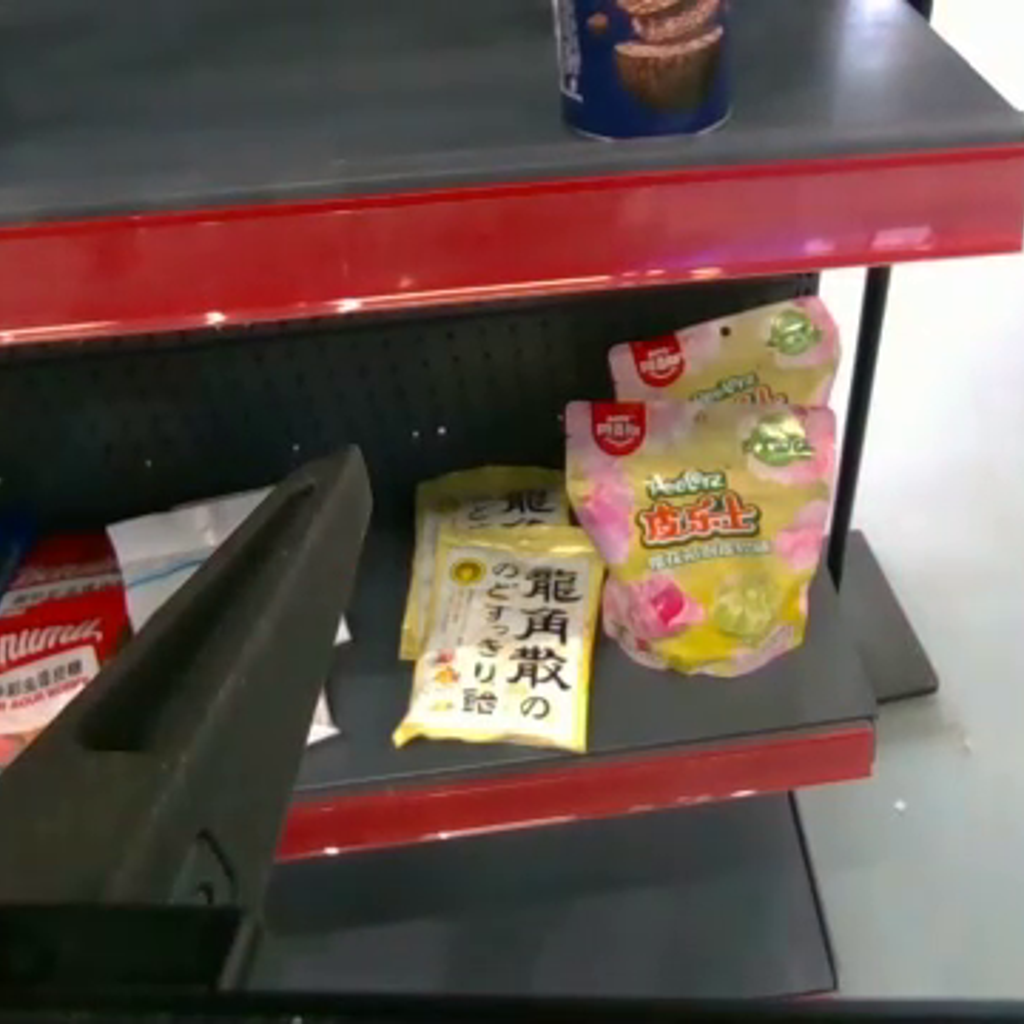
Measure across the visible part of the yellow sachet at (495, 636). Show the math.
True size ~ 11.7 cm
Endpoints: (434, 629), (592, 647)
Size in pixels = sqrt((592 - 434)**2 + (647 - 629)**2) = 159 px
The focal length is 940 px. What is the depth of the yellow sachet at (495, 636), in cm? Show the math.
Depth = focal length * true size / size in pixels = 940 * 11.7 / 159 = 69.2 cm
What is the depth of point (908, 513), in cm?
149.6
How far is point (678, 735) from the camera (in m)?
0.661
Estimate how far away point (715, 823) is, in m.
1.049
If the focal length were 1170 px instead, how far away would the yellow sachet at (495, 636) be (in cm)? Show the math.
Depth = focal length * true size / size in pixels = 1170 * 11.7 / 159 = 86.1 cm
